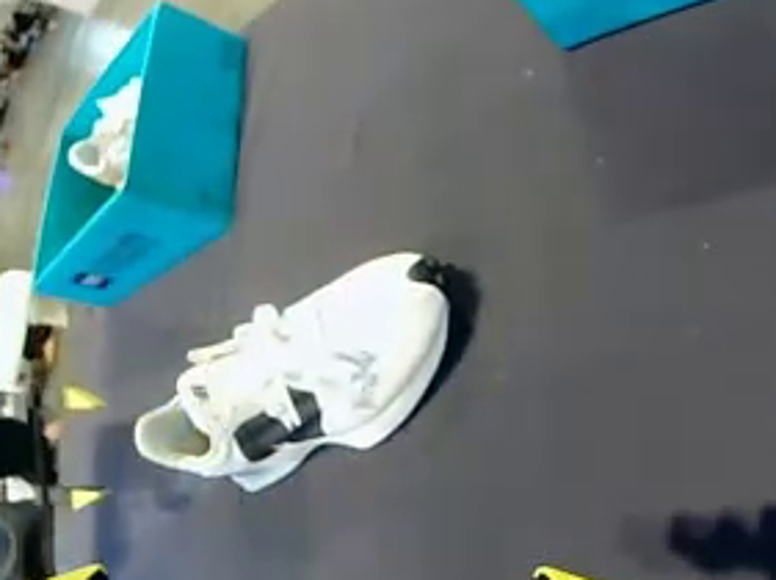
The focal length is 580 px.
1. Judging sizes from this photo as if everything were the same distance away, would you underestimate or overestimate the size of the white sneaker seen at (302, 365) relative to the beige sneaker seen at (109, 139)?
Overestimate
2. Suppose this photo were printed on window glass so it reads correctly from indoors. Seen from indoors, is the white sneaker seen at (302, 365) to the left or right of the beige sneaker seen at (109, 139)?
Right
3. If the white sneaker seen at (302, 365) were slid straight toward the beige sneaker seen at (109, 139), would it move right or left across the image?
Left
